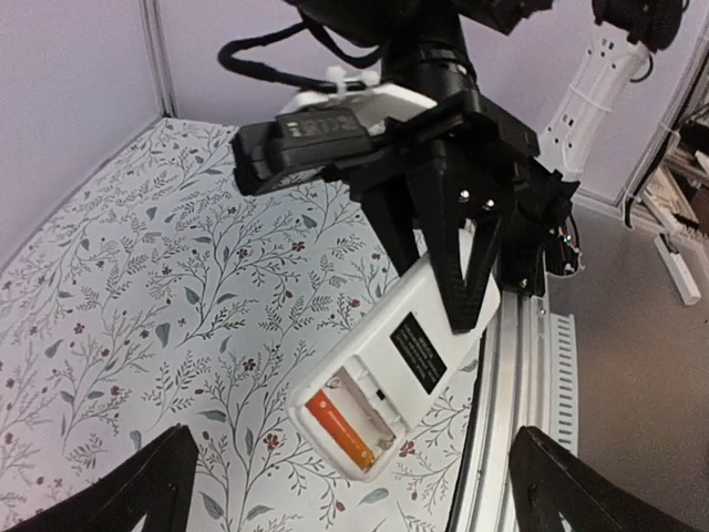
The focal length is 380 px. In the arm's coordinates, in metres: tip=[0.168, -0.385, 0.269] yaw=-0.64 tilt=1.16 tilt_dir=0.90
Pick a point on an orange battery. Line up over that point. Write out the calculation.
Orange battery: pixel (321, 407)
Spot straight below the gripper: (328, 514)
Gap right in the picture: about -0.009 m
Gap up in the picture: about 0.026 m
Picture right, in the arm's axes = (cos(yaw), sin(yaw)) = (cos(-0.64), sin(-0.64)) = (0.802, -0.597)
Picture up, in the arm's axes = (-sin(yaw), cos(yaw)) = (0.597, 0.802)
Move = gap right * picture right + gap up * picture up = -0.009 * (0.802, -0.597) + 0.026 * (0.597, 0.802) = (0.008, 0.026) m
Target = tip + move = (0.168, -0.385) + (0.008, 0.026) = (0.176, -0.359) m
Length of the move = sqrt(0.008^2 + 0.026^2) = 0.027 m
Lined up before moving (within 0.02 m)? 0.027 >= 0.02, so no
